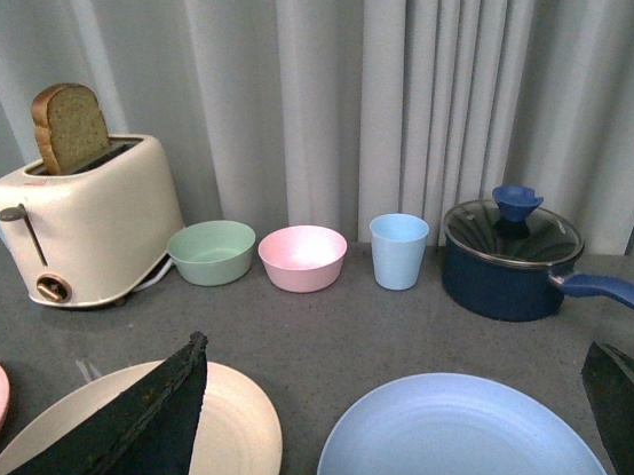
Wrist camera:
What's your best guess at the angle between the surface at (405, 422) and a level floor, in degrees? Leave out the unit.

17

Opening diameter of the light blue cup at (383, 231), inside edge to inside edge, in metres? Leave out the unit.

0.07

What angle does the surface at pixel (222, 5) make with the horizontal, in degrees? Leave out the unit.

90

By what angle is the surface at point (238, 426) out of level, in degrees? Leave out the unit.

19

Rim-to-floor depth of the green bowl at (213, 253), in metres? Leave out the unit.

0.04

